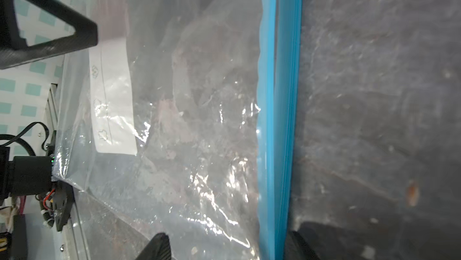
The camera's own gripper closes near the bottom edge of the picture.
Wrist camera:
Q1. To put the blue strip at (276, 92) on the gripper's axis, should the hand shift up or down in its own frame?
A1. up

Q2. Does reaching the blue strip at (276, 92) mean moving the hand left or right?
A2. right

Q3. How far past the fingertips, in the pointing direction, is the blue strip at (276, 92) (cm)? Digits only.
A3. 3.9

